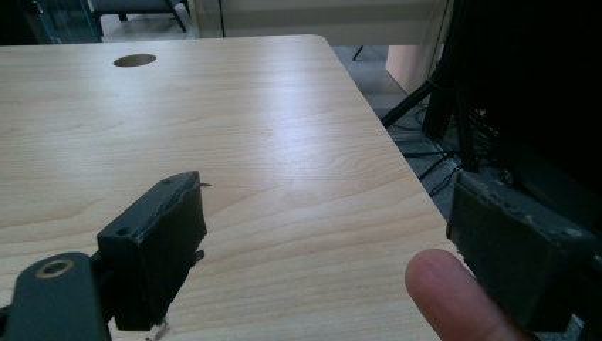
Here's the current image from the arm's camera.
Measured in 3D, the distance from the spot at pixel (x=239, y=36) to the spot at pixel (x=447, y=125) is 1.04 metres.
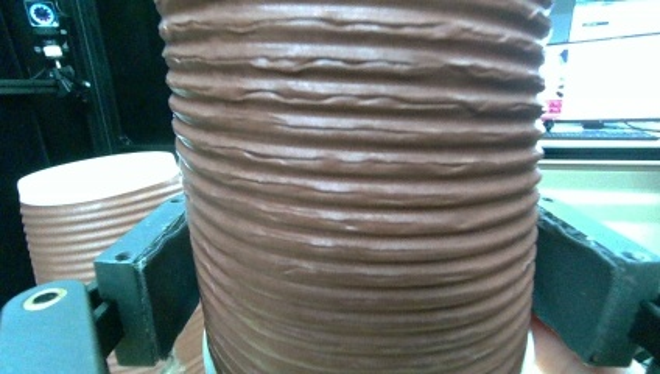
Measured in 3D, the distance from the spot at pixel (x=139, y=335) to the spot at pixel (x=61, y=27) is 1.40 metres.
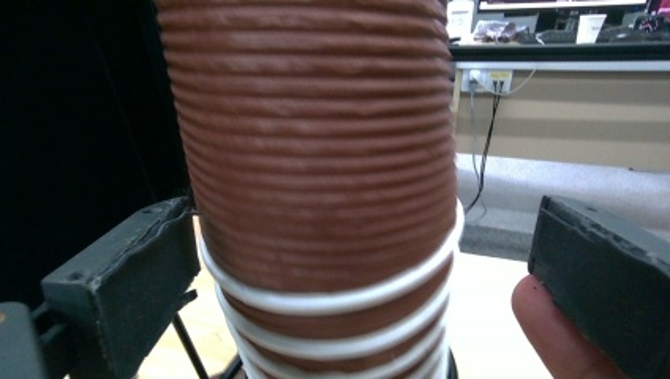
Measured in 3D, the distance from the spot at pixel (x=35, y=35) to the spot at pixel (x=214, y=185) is 1.17 metres.
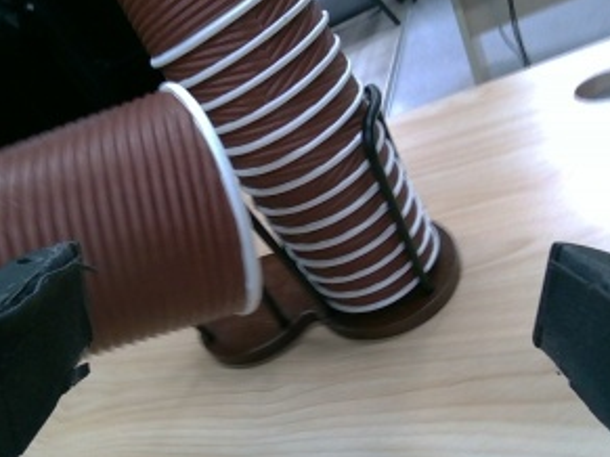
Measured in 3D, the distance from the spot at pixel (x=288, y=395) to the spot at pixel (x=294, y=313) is 0.06 metres.
